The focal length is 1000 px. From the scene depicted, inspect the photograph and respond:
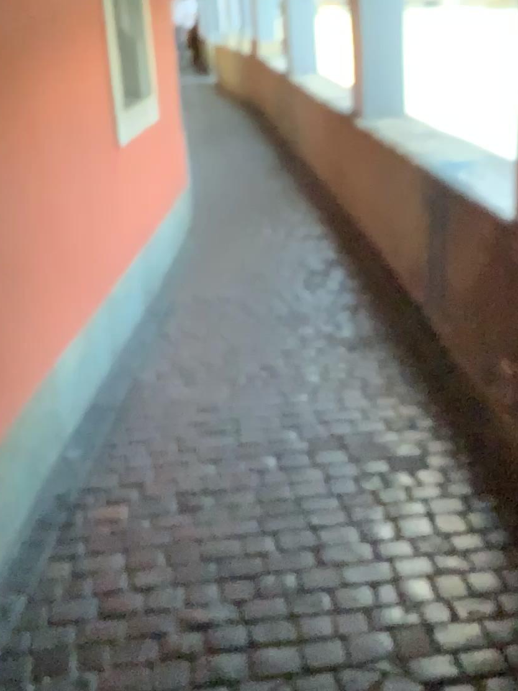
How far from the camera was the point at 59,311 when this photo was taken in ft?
10.4

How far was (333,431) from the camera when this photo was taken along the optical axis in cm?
315

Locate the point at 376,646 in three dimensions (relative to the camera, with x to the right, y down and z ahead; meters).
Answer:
(0.25, 0.64, 2.14)

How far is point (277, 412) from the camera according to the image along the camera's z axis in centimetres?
330

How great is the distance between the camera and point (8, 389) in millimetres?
2613

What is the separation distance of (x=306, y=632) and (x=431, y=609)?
29 cm

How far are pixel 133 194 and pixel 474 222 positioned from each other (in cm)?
147

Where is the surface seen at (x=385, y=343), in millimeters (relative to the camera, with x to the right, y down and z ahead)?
(488, -9, 3837)

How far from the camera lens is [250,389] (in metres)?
3.49

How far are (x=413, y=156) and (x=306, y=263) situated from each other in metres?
0.69

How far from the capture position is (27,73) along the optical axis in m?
2.84

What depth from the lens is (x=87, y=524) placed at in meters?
2.74

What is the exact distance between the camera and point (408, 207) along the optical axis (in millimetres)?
4416

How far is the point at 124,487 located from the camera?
291 centimetres

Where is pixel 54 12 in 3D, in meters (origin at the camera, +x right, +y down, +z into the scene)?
(-0.63, -1.03, 3.13)
